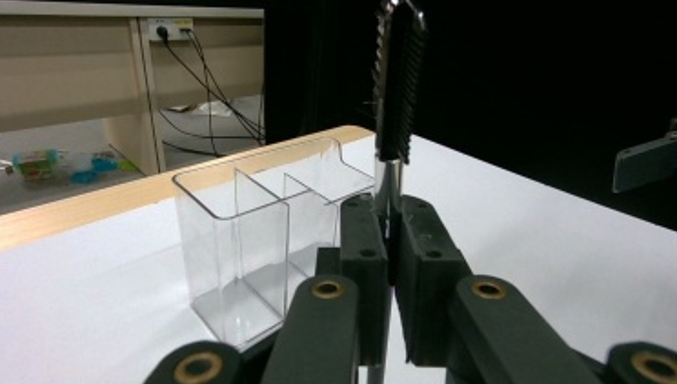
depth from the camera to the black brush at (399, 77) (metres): 0.082
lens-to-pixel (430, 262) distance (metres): 0.075
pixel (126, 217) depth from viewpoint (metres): 0.370
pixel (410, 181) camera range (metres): 0.488
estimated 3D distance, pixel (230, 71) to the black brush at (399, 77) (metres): 1.815
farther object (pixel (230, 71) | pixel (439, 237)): pixel (230, 71)
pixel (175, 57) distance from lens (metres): 1.564
